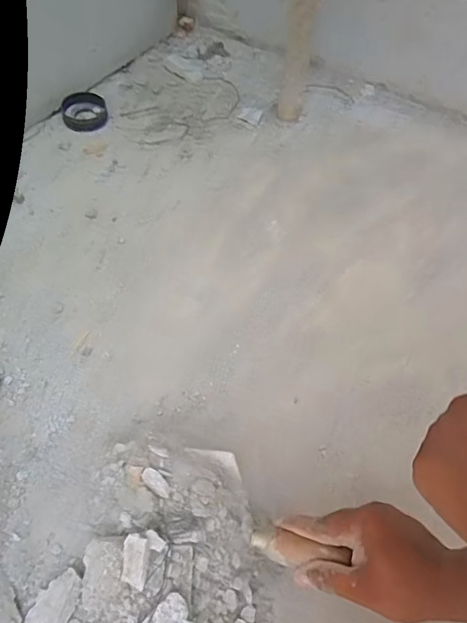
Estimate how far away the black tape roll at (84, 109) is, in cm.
86.7
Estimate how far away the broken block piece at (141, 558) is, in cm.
39.3
